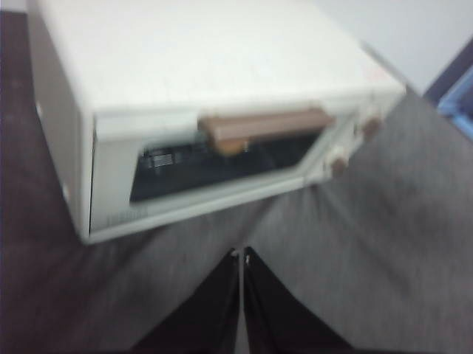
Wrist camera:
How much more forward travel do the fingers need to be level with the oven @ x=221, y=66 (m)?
0.181m along the approach axis.
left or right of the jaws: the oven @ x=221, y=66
Left, no doubt.
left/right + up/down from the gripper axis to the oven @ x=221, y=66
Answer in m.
Move 0.017m left and 0.060m up.
